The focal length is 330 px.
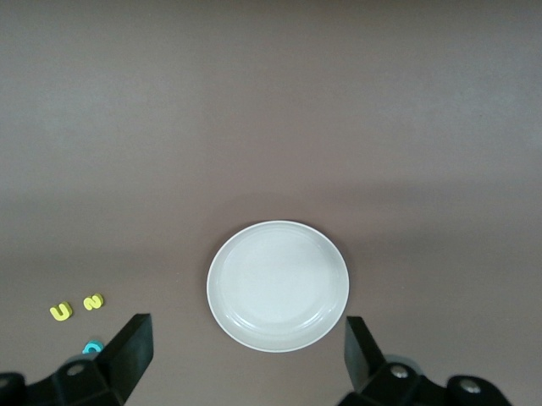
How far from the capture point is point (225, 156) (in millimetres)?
442

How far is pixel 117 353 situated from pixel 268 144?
1.163 ft

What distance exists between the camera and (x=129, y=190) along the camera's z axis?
0.447m

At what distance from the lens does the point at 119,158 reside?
439mm

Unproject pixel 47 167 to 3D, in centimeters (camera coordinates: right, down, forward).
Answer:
(-30.4, -5.0, 43.8)

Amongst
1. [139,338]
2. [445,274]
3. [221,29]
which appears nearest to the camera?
[139,338]

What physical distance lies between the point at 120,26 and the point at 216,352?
47.1 centimetres

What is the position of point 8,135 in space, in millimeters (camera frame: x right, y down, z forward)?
(-350, -91, 429)

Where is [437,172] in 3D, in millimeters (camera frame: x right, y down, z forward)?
(229, -45, 454)

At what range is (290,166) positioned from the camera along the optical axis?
447 mm

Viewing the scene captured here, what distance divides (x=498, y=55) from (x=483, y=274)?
308mm

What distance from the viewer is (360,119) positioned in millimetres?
438

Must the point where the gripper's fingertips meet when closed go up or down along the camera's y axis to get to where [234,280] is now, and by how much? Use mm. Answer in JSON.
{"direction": "down", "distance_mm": 50}

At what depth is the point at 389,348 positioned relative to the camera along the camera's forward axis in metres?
0.505

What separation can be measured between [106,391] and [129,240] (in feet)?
1.307

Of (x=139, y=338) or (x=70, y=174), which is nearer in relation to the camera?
(x=139, y=338)

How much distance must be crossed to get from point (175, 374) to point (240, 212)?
27.7cm

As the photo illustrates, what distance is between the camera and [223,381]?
509 mm

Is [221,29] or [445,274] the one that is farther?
[445,274]

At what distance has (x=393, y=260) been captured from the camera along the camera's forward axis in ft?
1.566

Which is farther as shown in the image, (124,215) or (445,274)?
(445,274)

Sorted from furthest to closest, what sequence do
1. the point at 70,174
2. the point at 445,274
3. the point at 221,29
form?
the point at 445,274, the point at 70,174, the point at 221,29

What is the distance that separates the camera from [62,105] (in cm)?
42.3

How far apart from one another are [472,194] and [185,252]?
41.5cm

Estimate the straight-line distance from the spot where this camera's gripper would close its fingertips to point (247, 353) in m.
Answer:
0.377

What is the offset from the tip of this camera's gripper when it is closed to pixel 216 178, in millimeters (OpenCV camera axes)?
(-66, -96, 284)

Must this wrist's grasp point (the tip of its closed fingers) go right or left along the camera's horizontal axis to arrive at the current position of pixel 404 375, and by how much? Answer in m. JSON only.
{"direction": "right", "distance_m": 0.052}
